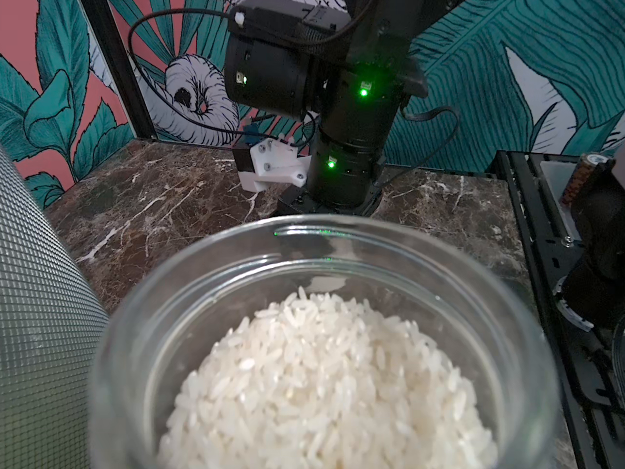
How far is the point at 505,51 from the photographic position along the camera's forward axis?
1.559 feet

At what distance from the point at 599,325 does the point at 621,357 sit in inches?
1.17

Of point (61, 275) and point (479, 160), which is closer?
point (61, 275)

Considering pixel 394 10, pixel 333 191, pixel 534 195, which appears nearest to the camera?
pixel 394 10

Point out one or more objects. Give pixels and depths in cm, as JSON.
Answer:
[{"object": "rice", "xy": [326, 406], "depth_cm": 7.5}]

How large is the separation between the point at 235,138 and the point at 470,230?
1.663 feet

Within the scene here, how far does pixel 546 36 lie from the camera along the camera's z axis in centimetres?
45.1

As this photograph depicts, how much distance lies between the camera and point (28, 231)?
194 millimetres

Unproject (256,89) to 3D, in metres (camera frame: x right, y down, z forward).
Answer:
(-0.037, -0.090, 0.219)

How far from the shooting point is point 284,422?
7.2cm

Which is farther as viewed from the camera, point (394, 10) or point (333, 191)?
point (333, 191)

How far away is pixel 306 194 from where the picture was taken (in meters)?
0.28

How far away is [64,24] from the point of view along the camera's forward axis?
1.869 ft

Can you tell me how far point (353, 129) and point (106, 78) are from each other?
25.58 inches

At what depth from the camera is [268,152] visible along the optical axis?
313 millimetres

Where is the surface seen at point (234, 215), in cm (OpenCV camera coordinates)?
(-11.6, -2.7, 49.1)

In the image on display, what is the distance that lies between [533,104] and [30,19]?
31.60 inches

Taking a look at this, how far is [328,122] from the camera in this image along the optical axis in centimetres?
23.2
